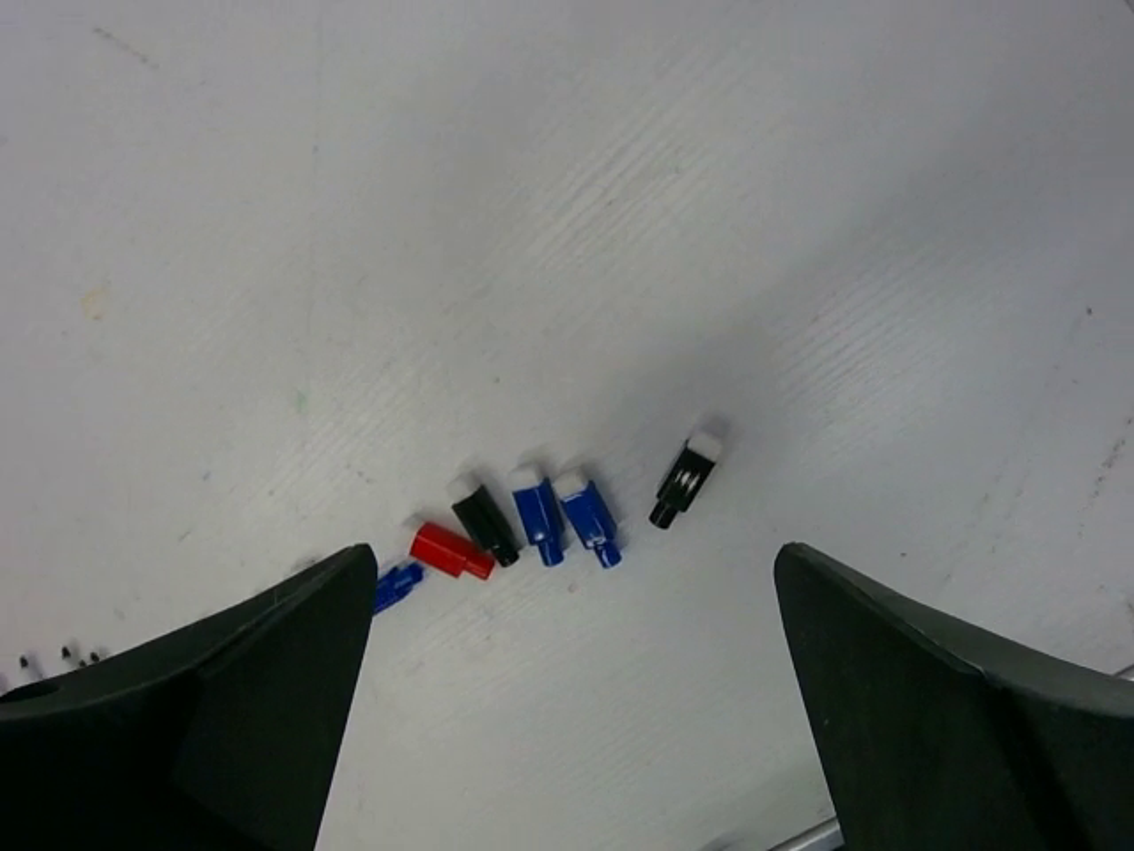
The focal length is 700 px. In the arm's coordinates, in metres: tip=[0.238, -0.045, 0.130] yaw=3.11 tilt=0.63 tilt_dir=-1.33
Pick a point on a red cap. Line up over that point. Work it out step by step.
Red cap: pixel (438, 548)
Where the gripper would land: (640, 401)
Error right in the picture ≈ -0.078 m
Error up in the picture ≈ -0.061 m
Picture right, in the arm's axes = (cos(yaw), sin(yaw)) = (cos(3.11), sin(3.11)) = (-1.000, 0.032)
Picture up, in the arm's axes = (-sin(yaw), cos(yaw)) = (-0.032, -1.000)
Move = error right × picture right + error up × picture up = -0.078 × (-1.000, 0.032) + (-0.061) × (-0.032, -1.000) = (0.080, 0.059) m
Target = tip + move = (0.238, -0.045) + (0.080, 0.059) = (0.318, 0.014) m
Distance to move = √(0.080² + 0.059²) = 0.099 m
Lined up already (within 0.02 m)? 0.099 ≥ 0.02, so no
